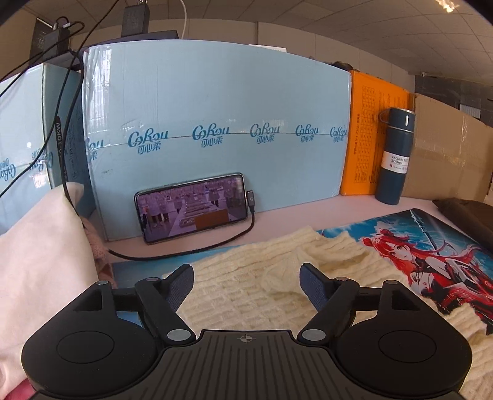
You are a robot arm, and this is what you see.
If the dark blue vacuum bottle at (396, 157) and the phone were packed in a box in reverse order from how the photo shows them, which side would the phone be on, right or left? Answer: right
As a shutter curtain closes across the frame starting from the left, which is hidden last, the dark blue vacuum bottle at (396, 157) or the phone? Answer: the dark blue vacuum bottle
